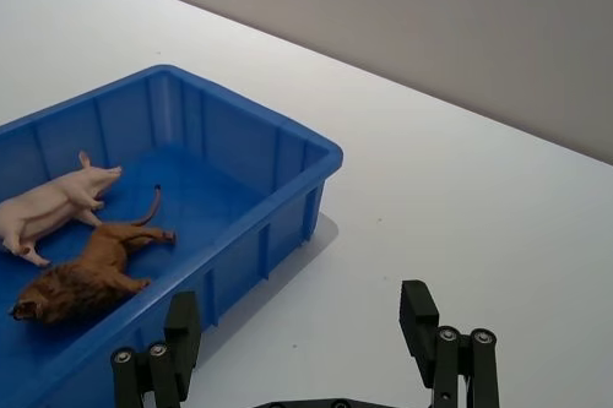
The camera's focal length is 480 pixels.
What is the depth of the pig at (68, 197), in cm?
30.9
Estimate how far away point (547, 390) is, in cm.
27.2
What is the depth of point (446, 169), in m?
0.430
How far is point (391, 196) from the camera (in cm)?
39.4
